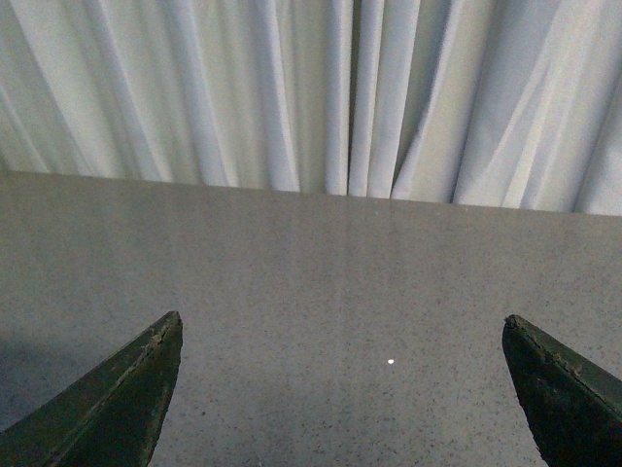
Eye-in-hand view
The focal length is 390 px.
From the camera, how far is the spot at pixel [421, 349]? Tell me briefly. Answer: The camera sees the spot at pixel [421, 349] at a depth of 384 mm.
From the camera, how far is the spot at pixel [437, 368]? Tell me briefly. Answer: The camera sees the spot at pixel [437, 368] at a depth of 364 mm.
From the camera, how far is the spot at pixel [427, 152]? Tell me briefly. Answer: The camera sees the spot at pixel [427, 152] at a depth of 614 mm.
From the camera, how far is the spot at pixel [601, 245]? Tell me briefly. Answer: The camera sees the spot at pixel [601, 245] at a depth of 532 mm.
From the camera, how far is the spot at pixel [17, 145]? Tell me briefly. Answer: The camera sees the spot at pixel [17, 145] at a depth of 783 mm.
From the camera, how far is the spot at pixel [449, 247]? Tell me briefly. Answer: The camera sees the spot at pixel [449, 247] at a depth of 535 mm.
